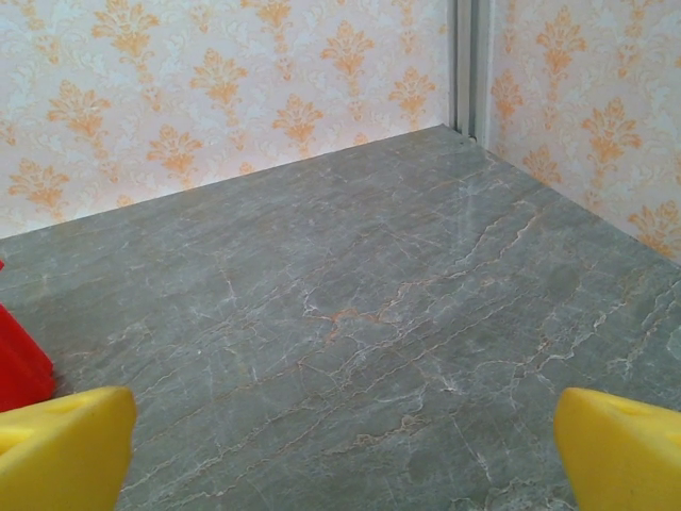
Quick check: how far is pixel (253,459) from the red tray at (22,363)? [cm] It's about 13.5 cm.
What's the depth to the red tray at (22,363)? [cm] 21.7 cm, roughly.
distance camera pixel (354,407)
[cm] Pixel (354,407) sits about 20.8 cm away.
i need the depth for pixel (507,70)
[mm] The camera is 445 mm from pixel (507,70).
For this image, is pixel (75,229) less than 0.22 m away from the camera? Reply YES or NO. NO
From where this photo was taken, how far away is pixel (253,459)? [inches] Depth: 7.6 in.
